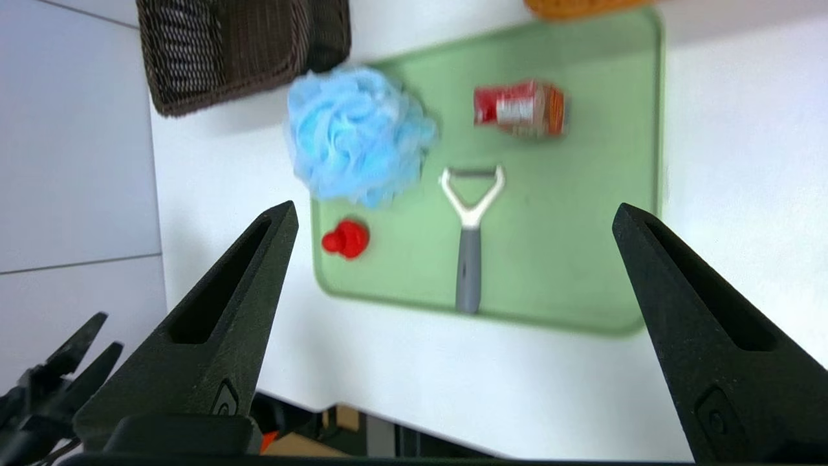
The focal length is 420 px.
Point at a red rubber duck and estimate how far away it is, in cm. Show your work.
Pixel: (346, 240)
Edge pixels: (329, 232), (366, 247)
Apparent size = sqrt((366 - 329)^2 + (247 - 232)^2) = 40 px
Real size: about 4.5 cm
Distance = focal length * real size / apparent size = 420 * 4.5 / 40 = 47.2 cm
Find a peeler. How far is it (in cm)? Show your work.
Pixel: (467, 301)
Edge pixels: (471, 169), (479, 303)
Apparent size = sqrt((479 - 471)^2 + (303 - 169)^2) = 134 px
Real size: about 13.0 cm
Distance = focal length * real size / apparent size = 420 * 13.0 / 134 = 40.7 cm
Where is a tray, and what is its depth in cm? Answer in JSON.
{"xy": [556, 283], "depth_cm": 37.2}
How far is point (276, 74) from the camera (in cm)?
41.7
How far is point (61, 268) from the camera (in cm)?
65.0
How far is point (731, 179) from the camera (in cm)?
29.6
